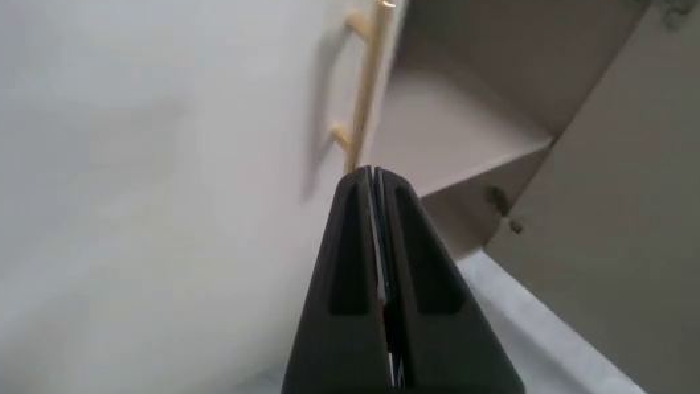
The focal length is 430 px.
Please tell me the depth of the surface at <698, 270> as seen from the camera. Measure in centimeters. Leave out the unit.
56.5
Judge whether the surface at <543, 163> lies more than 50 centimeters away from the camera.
yes
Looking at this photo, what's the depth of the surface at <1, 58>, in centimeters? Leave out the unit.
17.3
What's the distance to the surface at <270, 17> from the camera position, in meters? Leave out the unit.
0.232
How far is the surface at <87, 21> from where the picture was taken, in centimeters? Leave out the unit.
18.1
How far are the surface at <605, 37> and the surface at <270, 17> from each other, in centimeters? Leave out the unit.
47.4
